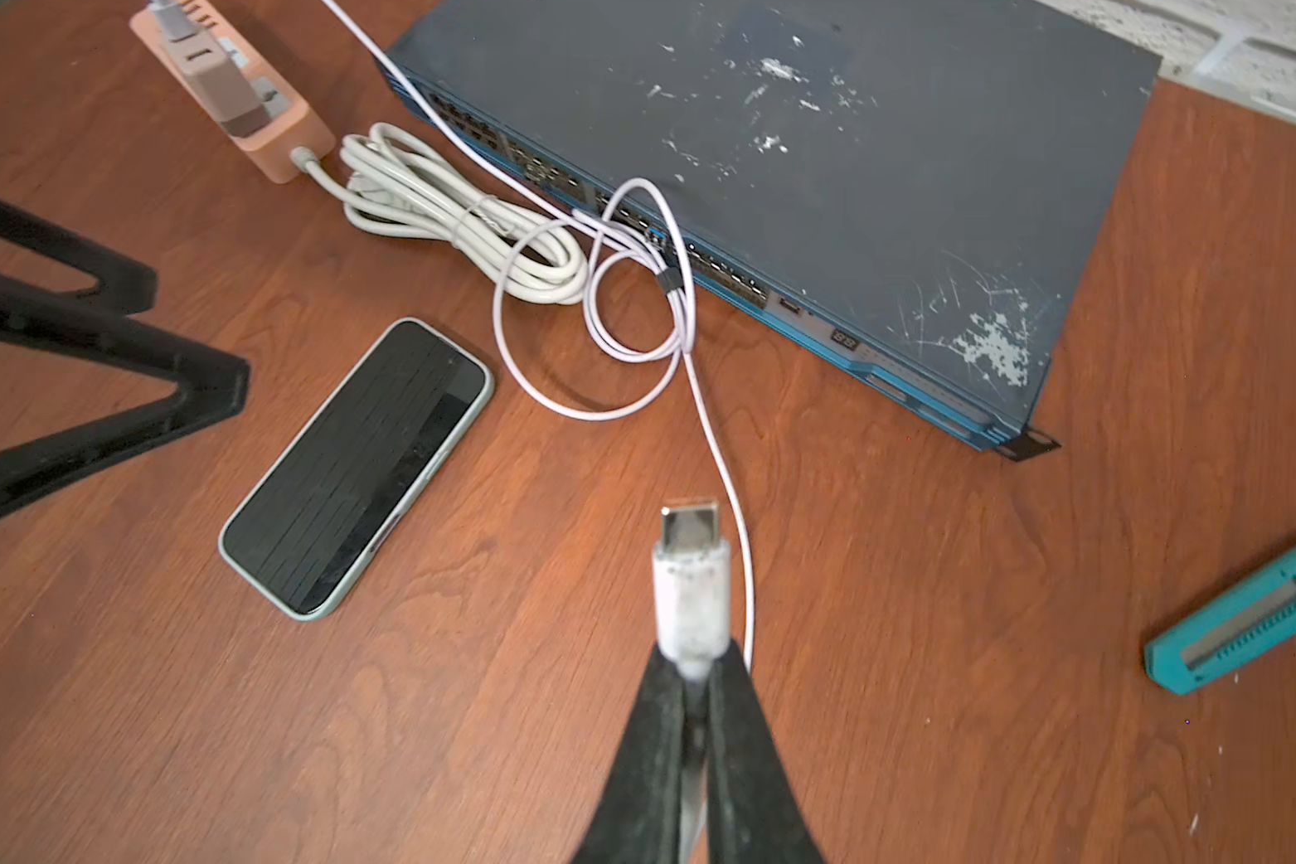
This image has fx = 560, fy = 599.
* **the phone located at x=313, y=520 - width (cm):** 7.6
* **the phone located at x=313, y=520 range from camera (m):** 0.295
